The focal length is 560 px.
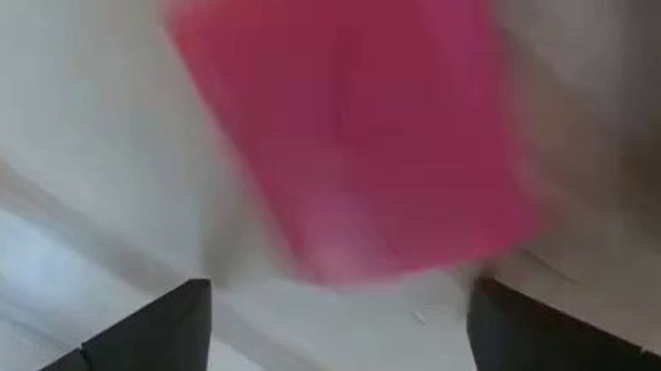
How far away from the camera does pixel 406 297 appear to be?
9.9 cm

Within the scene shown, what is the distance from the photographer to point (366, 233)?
0.086 m

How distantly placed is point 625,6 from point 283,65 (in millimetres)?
45

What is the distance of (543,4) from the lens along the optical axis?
76 millimetres

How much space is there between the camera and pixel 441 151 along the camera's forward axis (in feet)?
0.263

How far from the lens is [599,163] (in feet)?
0.285

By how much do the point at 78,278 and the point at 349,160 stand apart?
55 millimetres

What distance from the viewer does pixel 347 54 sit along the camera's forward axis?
73 millimetres

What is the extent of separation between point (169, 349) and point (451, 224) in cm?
4.5

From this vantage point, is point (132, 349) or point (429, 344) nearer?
point (132, 349)

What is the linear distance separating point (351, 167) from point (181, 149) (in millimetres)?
27

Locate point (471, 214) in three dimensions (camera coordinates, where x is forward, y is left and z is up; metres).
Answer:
(0.085, -0.021, -0.004)

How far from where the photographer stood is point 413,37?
7.3 cm

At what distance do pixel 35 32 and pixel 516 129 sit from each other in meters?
0.070

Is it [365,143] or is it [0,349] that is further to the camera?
[0,349]

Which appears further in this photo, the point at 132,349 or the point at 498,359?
the point at 498,359

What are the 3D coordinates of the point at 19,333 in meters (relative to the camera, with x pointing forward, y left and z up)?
(0.106, 0.061, -0.029)

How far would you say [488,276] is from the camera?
0.319 feet

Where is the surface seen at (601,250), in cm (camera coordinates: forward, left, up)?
(9.4, -4.3, -1.1)

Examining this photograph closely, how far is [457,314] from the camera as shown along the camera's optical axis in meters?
0.101
